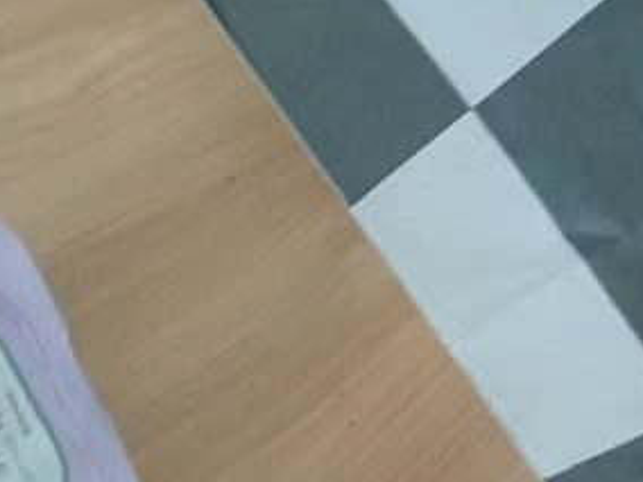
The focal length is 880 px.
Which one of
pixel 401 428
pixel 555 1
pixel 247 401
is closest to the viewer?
pixel 555 1

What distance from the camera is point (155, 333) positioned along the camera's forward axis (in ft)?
1.122

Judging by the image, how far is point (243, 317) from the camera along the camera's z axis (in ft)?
1.183

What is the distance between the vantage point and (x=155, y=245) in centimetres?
35.7

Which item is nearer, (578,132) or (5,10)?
(578,132)

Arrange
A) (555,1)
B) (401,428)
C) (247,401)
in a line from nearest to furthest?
(555,1)
(247,401)
(401,428)

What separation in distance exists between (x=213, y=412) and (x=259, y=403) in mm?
19

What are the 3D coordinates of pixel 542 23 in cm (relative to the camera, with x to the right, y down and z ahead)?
(8.2, -8.0, 32.7)

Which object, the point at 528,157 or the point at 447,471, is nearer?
the point at 528,157

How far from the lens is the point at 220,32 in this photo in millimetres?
412

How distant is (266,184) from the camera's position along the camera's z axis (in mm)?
391

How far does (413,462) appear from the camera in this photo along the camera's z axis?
0.368m

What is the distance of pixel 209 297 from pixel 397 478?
10.9 centimetres

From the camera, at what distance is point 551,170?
346 mm

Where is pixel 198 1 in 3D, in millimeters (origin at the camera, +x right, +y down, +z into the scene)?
(-57, -110, 414)

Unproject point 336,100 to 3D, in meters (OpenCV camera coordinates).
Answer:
(0.007, -0.061, 0.392)

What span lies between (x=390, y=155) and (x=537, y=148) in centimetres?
6.8

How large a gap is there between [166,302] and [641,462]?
0.686 ft

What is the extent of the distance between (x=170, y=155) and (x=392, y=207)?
9.9 centimetres

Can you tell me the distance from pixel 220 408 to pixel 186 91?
0.142 m

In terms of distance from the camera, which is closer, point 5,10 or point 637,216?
point 637,216

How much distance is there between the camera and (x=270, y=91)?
41.1cm

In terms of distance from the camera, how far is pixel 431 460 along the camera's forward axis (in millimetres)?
372
